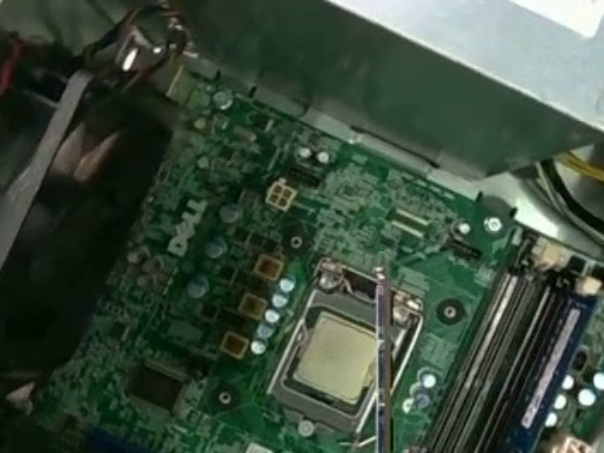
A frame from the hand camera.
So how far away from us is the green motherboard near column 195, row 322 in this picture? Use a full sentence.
The green motherboard near column 195, row 322 has a depth from the camera of 0.302m.
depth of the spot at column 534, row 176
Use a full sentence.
From the lens, the spot at column 534, row 176 is about 0.308m away.
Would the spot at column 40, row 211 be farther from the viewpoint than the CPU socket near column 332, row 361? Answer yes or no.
No.
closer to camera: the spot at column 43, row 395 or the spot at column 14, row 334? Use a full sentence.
From the camera's viewpoint, the closer of the spot at column 43, row 395 and the spot at column 14, row 334 is the spot at column 14, row 334.
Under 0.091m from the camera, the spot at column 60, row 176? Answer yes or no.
No.
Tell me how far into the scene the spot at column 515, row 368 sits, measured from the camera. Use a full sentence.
In camera coordinates, the spot at column 515, row 368 has a depth of 0.291m.
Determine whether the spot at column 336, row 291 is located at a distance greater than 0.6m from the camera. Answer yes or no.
No.
